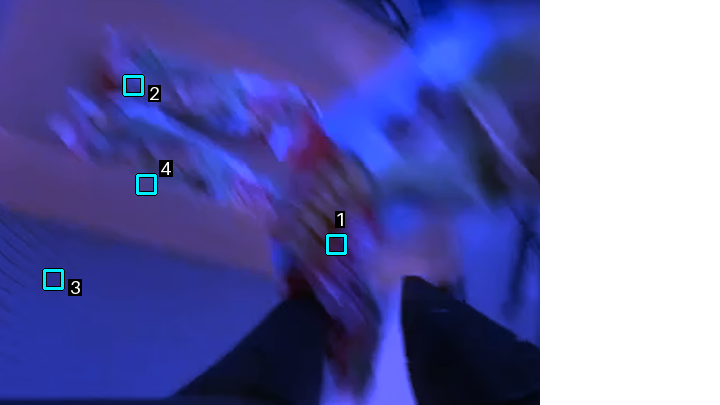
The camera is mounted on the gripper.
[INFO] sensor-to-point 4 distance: 7 inches
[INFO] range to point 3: 9 inches
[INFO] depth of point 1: 4 inches
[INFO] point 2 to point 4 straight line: 4 inches
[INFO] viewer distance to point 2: 10 inches
